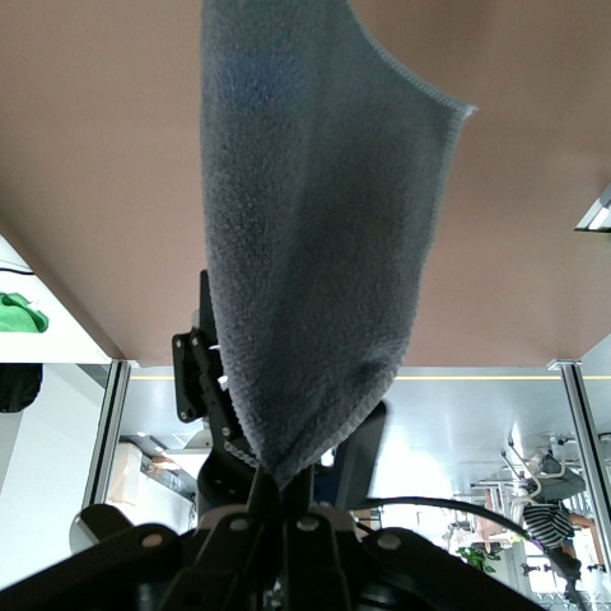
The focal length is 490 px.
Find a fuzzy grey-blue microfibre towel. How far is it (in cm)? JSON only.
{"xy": [327, 143], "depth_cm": 16.1}
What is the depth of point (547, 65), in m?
0.530
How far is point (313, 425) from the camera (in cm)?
15.1
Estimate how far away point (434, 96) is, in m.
0.168
